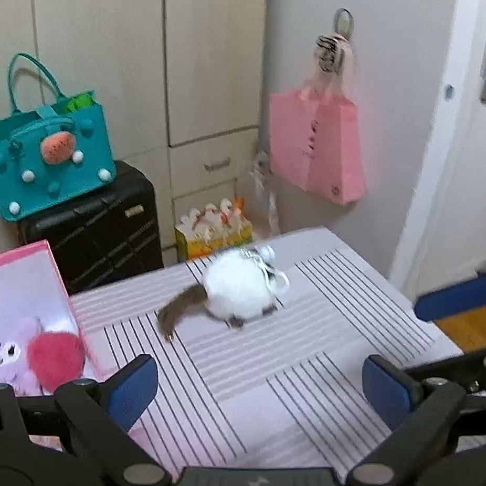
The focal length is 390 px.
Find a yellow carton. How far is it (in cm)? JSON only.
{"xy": [213, 232], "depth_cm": 130.0}
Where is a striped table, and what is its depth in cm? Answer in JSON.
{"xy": [305, 392], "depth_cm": 36.3}
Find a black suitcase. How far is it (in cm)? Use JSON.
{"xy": [95, 234], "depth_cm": 88.0}
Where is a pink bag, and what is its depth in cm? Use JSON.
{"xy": [318, 150], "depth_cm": 99.4}
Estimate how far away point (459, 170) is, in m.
0.883
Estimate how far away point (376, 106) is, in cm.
85.9
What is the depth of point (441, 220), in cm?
97.6
